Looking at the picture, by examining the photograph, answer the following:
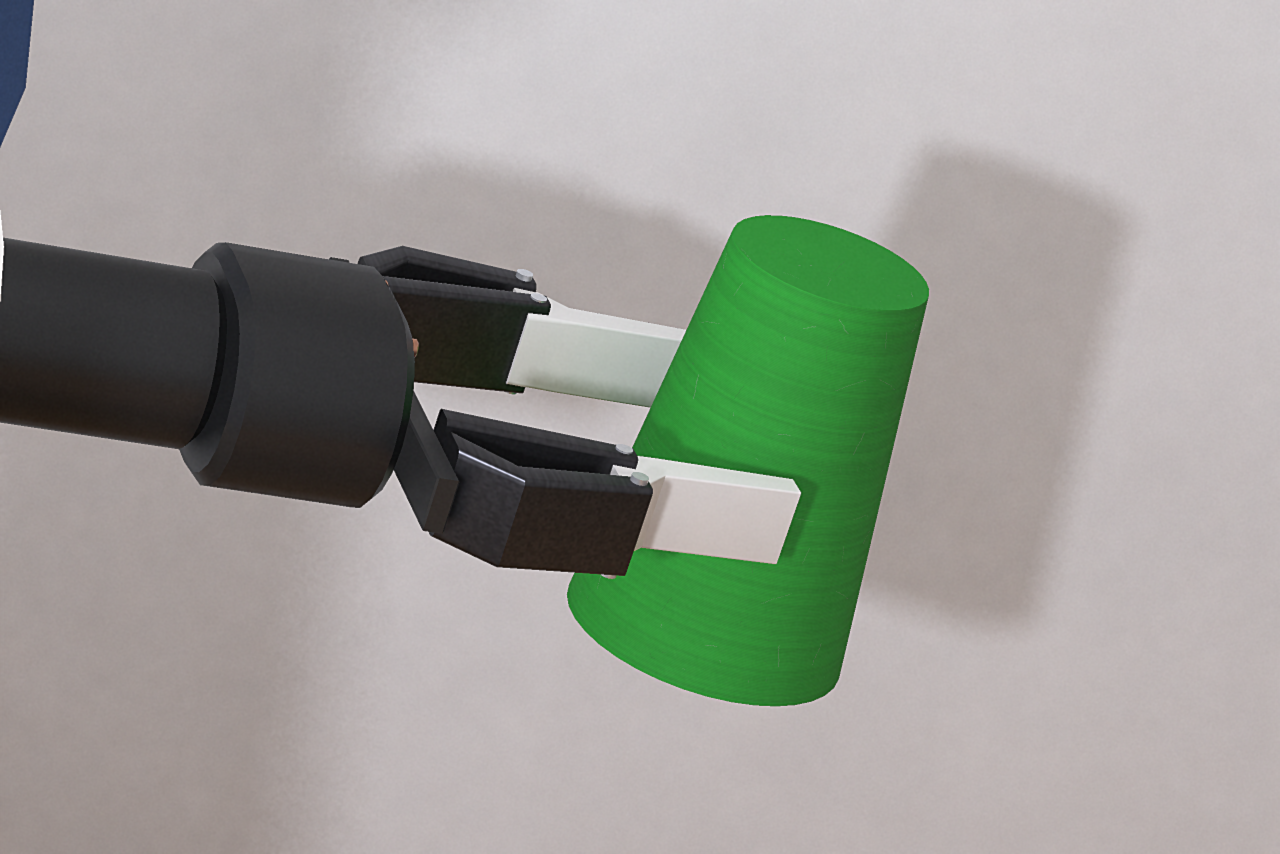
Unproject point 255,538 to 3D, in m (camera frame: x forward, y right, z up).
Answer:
(1.561, -0.120, -0.035)

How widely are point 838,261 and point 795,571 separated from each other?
81 millimetres

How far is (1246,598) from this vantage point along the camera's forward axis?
157.7 centimetres

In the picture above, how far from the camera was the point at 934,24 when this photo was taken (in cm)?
150.0

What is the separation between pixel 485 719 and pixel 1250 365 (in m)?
0.267

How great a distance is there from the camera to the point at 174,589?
1.567 metres

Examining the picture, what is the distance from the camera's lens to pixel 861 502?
1301 millimetres

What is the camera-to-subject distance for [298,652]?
1577mm

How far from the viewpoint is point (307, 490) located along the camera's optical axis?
1250mm

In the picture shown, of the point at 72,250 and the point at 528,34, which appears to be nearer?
the point at 72,250

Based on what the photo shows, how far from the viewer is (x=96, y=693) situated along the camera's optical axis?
1581 millimetres

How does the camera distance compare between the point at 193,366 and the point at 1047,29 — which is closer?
the point at 193,366

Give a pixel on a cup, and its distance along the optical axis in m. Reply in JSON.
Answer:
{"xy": [781, 406], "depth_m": 1.280}

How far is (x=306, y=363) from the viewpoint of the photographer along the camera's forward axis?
1.234 meters

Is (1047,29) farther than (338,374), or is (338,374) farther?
(1047,29)

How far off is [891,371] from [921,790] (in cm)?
34.2

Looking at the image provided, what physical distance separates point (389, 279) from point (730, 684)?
13.9 centimetres

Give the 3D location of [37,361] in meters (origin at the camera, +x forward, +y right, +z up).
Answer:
(1.222, -0.148, 0.016)
